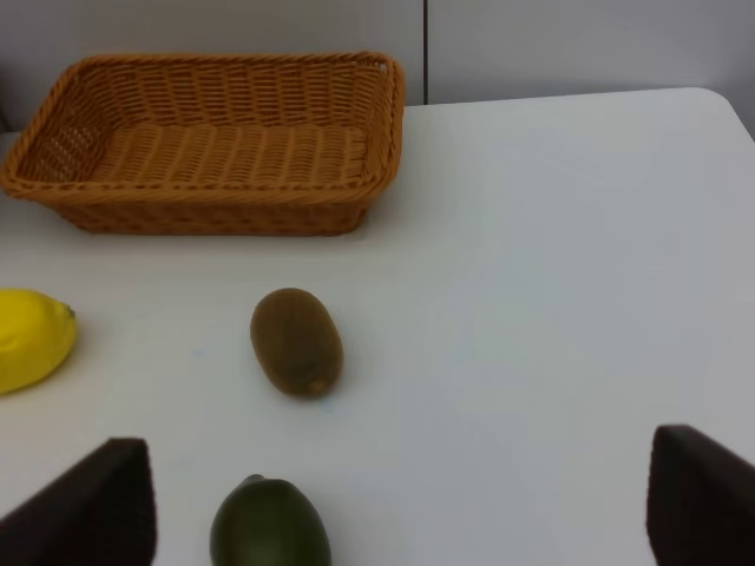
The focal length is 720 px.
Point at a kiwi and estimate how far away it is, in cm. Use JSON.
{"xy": [296, 342], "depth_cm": 42.1}
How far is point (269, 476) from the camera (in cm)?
41.1
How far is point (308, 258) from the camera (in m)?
0.531
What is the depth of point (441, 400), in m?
0.443
